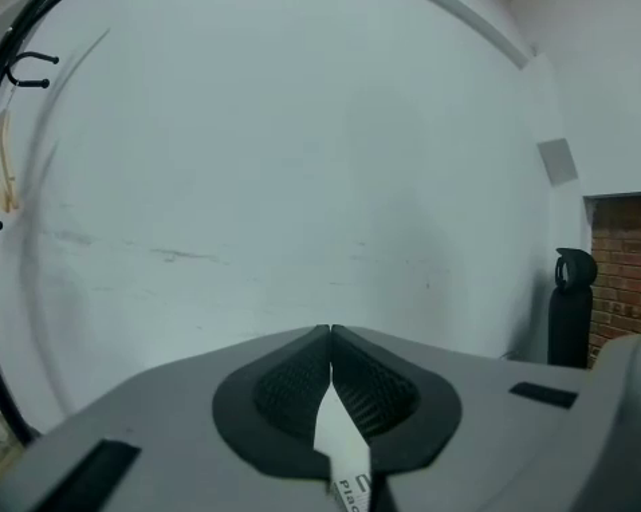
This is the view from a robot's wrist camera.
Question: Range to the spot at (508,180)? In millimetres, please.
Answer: Approximately 524 mm.

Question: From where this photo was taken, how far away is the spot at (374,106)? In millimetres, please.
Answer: It's about 388 mm away.

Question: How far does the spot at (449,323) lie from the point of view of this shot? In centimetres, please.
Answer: Somewhere near 52.2 cm.

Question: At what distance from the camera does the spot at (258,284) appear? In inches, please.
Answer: Looks like 15.4 in.

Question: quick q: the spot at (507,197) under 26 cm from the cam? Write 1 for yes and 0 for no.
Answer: 0

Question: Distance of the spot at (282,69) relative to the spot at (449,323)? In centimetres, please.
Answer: Around 78.9 cm.

